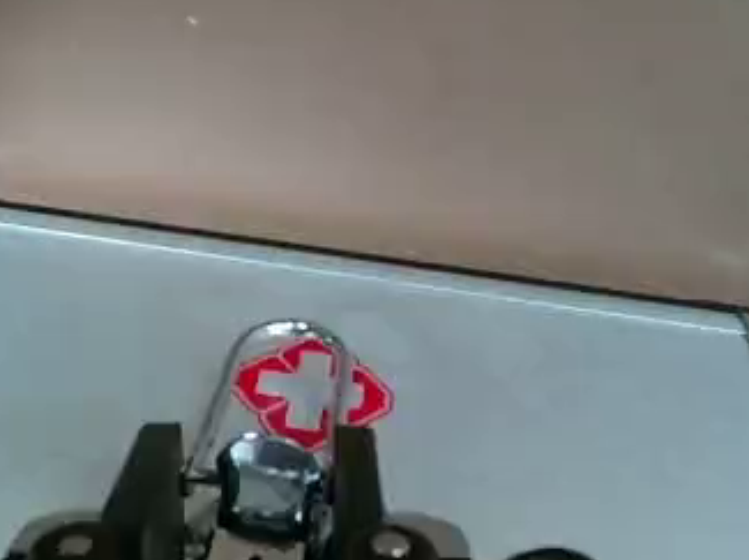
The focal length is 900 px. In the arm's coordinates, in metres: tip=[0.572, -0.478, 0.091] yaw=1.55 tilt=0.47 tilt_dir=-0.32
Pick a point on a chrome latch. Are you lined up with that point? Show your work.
Chrome latch: pixel (298, 397)
Where the gripper would land: (260, 473)
Offset right in the picture ≈ 0.001 m
Offset up in the picture ≈ -0.013 m (measured parallel to the ground, though from here the point appears above the landing spot)
Picture right, in the arm's axes = (cos(yaw), sin(yaw)) = (cos(1.55), sin(1.55)) = (0.021, 1.000)
Picture up, in the arm's axes = (-sin(yaw), cos(yaw)) = (-1.000, 0.021)
Move = offset right × picture right + offset up × picture up = 0.001 × (0.021, 1.000) + (-0.013) × (-1.000, 0.021) = (0.013, 0.001) m
Target = tip + move = (0.572, -0.478) + (0.013, 0.001) = (0.585, -0.477) m
Length of the move = √(0.013² + 0.001²) = 0.013 m
Lined up (within 0.02 m)? 0.013 < 0.02, so yes
